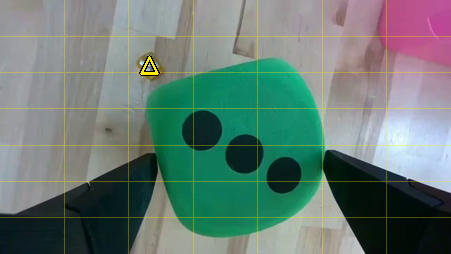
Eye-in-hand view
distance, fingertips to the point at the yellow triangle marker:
9.7 cm
